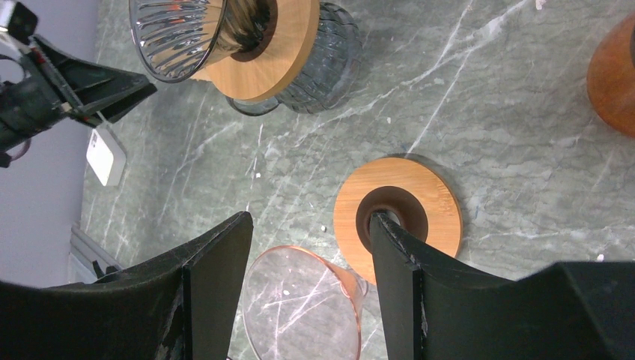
Input: You're trying to reach the amber vessel near 612,67. Move left or right?
Output: right
Input: How far must I push the gripper forward so the fingertips line up with the amber vessel near 612,67? I need it in centimetres. No need to be exact.
Output: 10 cm
